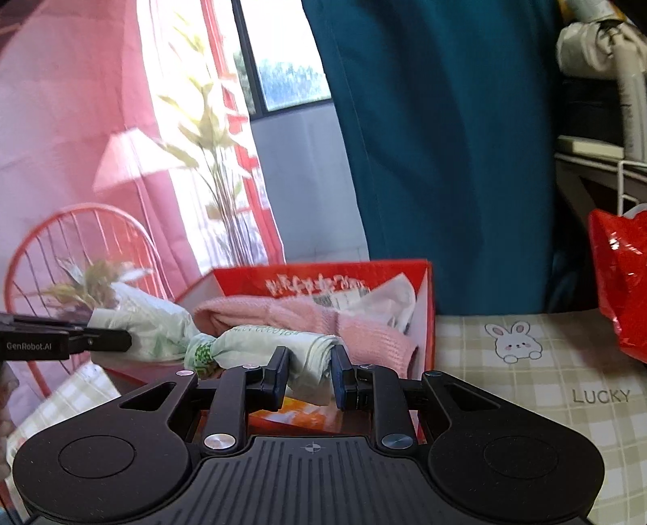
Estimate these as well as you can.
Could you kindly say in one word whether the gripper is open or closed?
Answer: Open
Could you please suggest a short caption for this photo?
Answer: Gripper facing a red box of cloths
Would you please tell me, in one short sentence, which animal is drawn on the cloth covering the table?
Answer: A white rabbit face is drawn on it.
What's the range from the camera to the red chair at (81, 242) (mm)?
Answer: 489 millimetres
